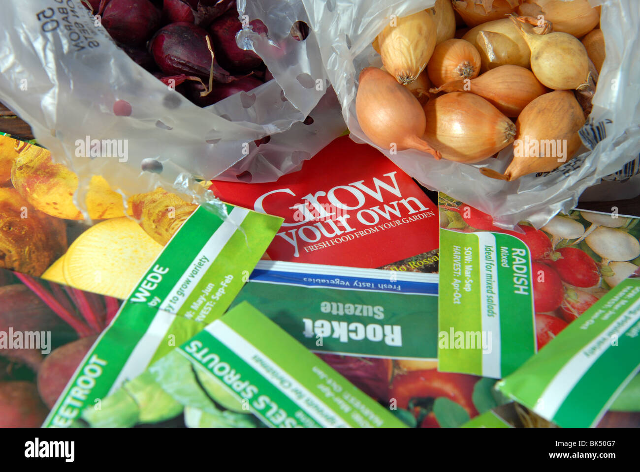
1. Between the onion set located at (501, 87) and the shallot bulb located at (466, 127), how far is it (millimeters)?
19
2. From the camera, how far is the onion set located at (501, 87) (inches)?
8.1
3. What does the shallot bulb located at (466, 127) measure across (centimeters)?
2.2
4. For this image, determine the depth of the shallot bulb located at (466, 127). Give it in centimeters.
20.1
